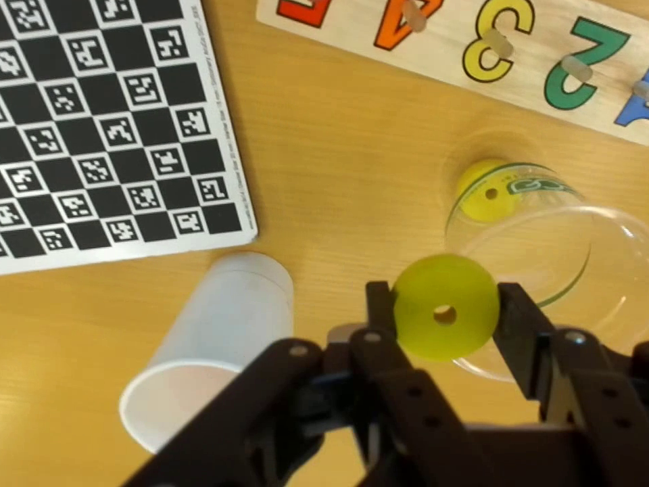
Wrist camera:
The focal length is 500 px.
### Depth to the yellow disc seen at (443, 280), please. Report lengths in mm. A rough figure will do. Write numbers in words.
One hundred fifty-five millimetres

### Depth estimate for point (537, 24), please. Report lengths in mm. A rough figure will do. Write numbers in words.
Two hundred twenty-eight millimetres

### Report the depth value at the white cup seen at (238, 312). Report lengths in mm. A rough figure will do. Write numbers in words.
Two hundred sixty-seven millimetres

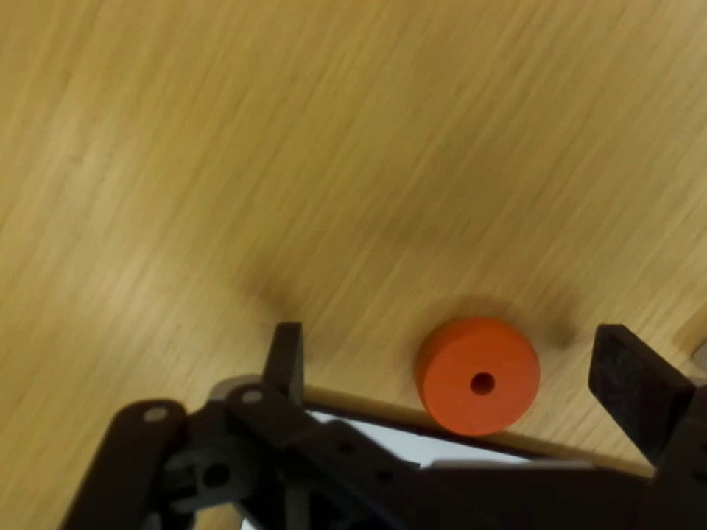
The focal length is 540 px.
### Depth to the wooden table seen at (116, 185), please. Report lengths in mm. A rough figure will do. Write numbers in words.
One hundred forty-four millimetres

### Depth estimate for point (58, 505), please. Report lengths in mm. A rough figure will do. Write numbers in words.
One hundred seventy-six millimetres

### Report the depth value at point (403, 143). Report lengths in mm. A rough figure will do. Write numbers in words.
One hundred forty-six millimetres

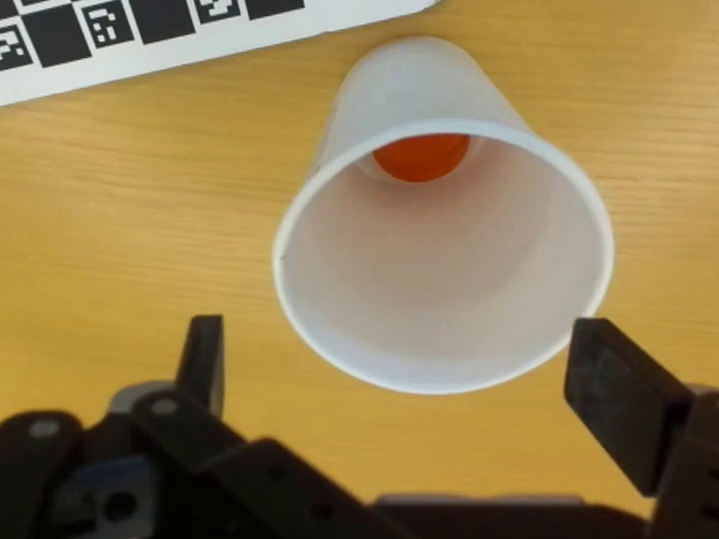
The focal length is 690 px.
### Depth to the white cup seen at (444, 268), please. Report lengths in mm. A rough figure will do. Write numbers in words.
Two hundred forty millimetres

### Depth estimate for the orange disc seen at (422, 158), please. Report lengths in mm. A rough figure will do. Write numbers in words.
Two hundred eighty millimetres

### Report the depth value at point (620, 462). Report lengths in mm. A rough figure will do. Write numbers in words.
One hundred fifty millimetres

